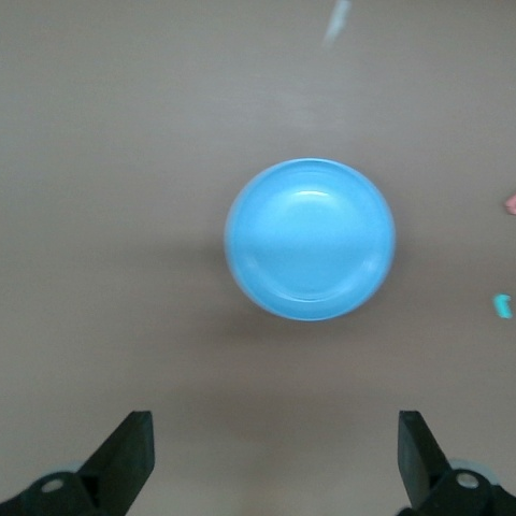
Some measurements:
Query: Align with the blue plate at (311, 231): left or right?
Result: right
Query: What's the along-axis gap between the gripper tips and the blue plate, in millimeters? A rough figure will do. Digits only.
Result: 357
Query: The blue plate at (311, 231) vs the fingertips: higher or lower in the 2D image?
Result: higher
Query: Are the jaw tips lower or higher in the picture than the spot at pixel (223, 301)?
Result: lower
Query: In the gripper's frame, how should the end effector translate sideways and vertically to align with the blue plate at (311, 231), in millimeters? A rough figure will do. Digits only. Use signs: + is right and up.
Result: [19, 69]
